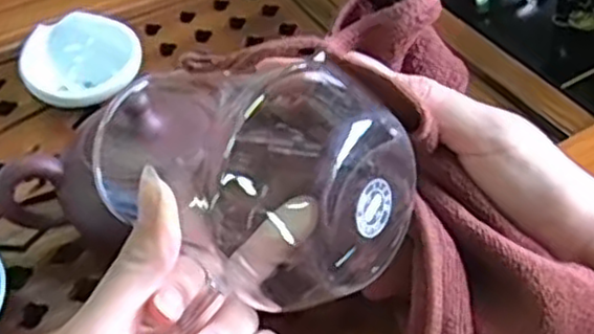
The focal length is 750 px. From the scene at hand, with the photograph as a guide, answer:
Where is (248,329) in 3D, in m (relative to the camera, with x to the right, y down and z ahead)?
(-0.016, 0.055, 0.255)

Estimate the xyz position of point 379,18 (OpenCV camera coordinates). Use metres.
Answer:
(0.031, -0.054, 0.273)

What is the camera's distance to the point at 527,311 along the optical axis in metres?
0.237

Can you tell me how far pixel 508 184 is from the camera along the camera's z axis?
0.260m

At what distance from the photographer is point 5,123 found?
0.511m

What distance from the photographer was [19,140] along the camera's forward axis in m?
0.497

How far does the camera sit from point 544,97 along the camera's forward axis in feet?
1.437

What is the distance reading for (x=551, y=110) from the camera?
0.429 meters

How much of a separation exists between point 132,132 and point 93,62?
0.165 metres

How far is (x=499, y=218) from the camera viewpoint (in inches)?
10.30

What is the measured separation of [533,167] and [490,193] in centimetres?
1.8

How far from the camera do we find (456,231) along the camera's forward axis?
0.259m

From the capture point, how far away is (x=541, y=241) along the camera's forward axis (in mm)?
267

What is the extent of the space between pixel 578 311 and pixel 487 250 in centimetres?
3.6

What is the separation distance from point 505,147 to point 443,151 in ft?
0.076

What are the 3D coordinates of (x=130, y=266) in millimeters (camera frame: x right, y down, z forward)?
(-50, 30, 235)

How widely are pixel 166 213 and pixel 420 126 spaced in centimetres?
8.8
